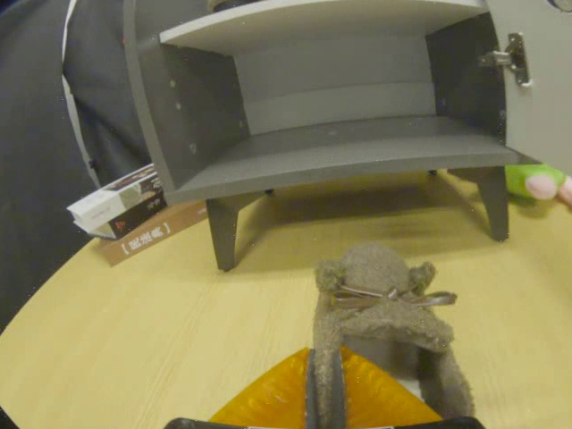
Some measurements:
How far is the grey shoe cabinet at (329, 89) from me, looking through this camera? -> 0.464 metres
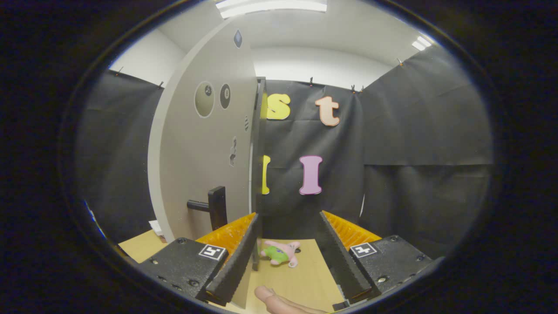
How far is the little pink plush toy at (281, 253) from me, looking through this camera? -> 0.557 metres
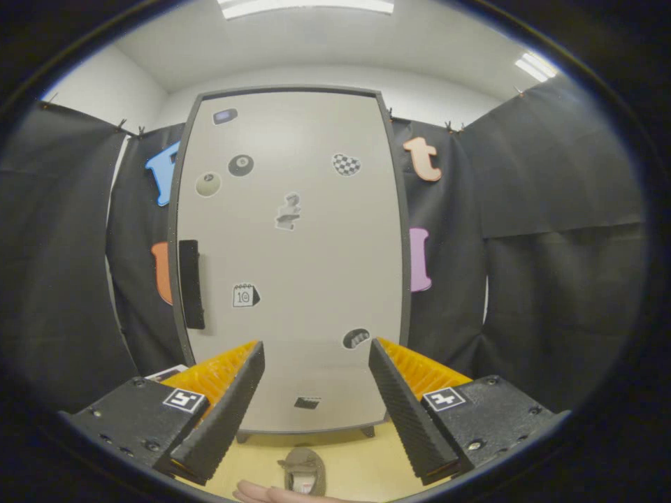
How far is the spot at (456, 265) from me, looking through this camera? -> 1.014 metres
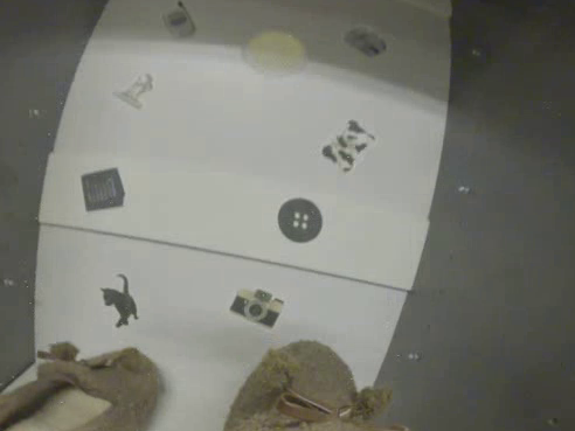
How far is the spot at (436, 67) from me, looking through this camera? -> 0.338 metres
